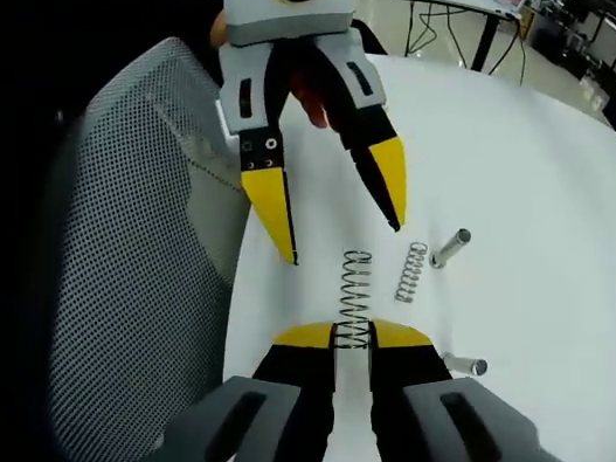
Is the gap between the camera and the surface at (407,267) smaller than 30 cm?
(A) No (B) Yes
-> (B) Yes
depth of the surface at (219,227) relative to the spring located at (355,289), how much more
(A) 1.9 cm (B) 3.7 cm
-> (B) 3.7 cm
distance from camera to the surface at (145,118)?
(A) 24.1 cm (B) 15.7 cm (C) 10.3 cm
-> (B) 15.7 cm
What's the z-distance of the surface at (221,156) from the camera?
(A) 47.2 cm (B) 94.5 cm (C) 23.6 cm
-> (C) 23.6 cm
